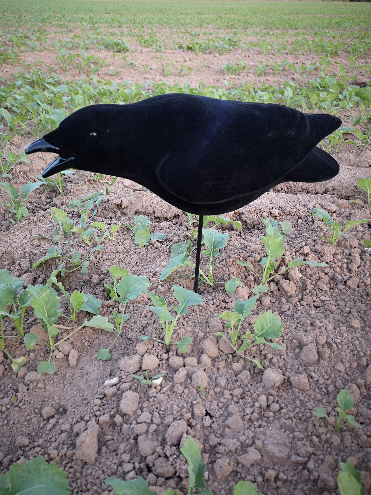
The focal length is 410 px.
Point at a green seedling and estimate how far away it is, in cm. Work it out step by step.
Location: (122, 296)
Endpoints: (105, 360), (128, 271)
Apparent size = sqrt((128 - 105)**2 + (360 - 271)**2) = 92 px
Real size ~ 13.2 cm
Distance = focal length * real size / apparent size = 410 * 13.2 / 92 = 58.8 cm
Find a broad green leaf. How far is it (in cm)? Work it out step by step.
Location: (194, 464)
Endpoints: (188, 436), (200, 489)
Apparent size = sqrt((200 - 188)**2 + (489 - 436)**2) = 54 px
Real size ~ 5.2 cm
Distance = focal length * real size / apparent size = 410 * 5.2 / 54 = 39.5 cm
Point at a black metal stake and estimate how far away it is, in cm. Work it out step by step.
Location: (198, 253)
Endpoints: (195, 292), (201, 215)
Apparent size = sqrt((201 - 195)**2 + (292 - 215)**2) = 77 px
Real size ~ 10.7 cm
Distance = focal length * real size / apparent size = 410 * 10.7 / 77 = 57.0 cm
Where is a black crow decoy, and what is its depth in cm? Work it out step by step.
Location: (196, 148)
Endpoints: (33, 143), (335, 160)
Apparent size = sqrt((335 - 33)**2 + (160 - 143)**2) = 302 px
Real size ~ 35.2 cm
Distance = focal length * real size / apparent size = 410 * 35.2 / 302 = 47.8 cm
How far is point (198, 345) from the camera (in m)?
0.568
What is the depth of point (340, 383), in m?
0.505
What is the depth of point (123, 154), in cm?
47.8
